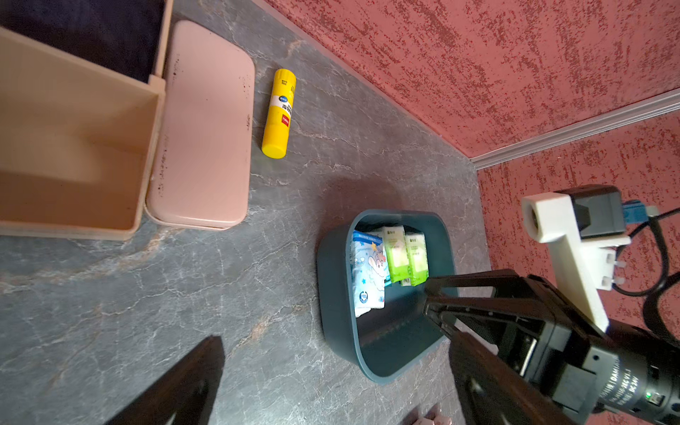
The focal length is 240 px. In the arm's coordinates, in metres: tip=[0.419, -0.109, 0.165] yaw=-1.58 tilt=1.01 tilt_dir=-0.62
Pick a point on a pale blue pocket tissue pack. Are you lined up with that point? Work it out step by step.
Pale blue pocket tissue pack: pixel (369, 261)
Spot straight below the gripper: (215, 315)
Gap right in the picture ≈ 0.128 m
Gap up in the picture ≈ 0.046 m
Picture right, in the arm's axes = (cos(yaw), sin(yaw)) = (cos(-1.58), sin(-1.58)) = (-0.009, -1.000)
Picture up, in the arm's axes = (-sin(yaw), cos(yaw)) = (1.000, -0.009)
Move = gap right × picture right + gap up × picture up = 0.128 × (-0.009, -1.000) + 0.046 × (1.000, -0.009) = (0.045, -0.128) m
New position = tip + move = (0.419, -0.109) + (0.045, -0.128) = (0.464, -0.237) m
Distance to move = √(0.045² + (-0.128)²) = 0.136 m
Lined up (within 0.02 m)? 0.136 ≥ 0.02, so no
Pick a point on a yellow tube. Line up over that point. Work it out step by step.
Yellow tube: pixel (275, 140)
Spot straight below the gripper: (215, 315)
Gap right in the picture ≈ 0.028 m
Gap up in the picture ≈ 0.157 m
Picture right, in the arm's axes = (cos(yaw), sin(yaw)) = (cos(-1.58), sin(-1.58)) = (-0.009, -1.000)
Picture up, in the arm's axes = (-sin(yaw), cos(yaw)) = (1.000, -0.009)
Move = gap right × picture right + gap up × picture up = 0.028 × (-0.009, -1.000) + 0.157 × (1.000, -0.009) = (0.157, -0.029) m
New position = tip + move = (0.419, -0.109) + (0.157, -0.029) = (0.576, -0.138) m
Distance to move = √(0.157² + (-0.029)²) = 0.160 m
Already lined up (within 0.02 m)? 0.160 ≥ 0.02, so no
